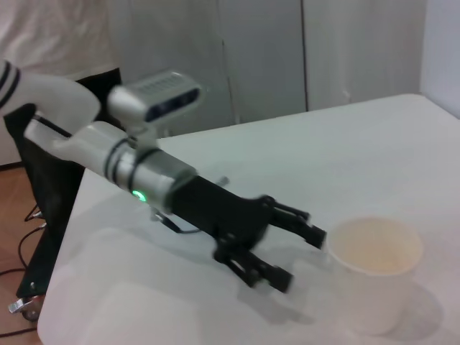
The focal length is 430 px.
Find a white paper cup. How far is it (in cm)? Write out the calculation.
Location: (376, 253)
Edges: (369, 218), (392, 328)
Span in the image = √((392 − 369)² + (328 − 218)²) = 112 px
Real span ≈ 10.2 cm
Depth = focal length × real span / span in the image = 430 × 10.2 / 112 = 39.2 cm
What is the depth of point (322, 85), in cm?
143.5
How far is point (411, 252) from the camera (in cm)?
34.5
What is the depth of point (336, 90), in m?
1.317
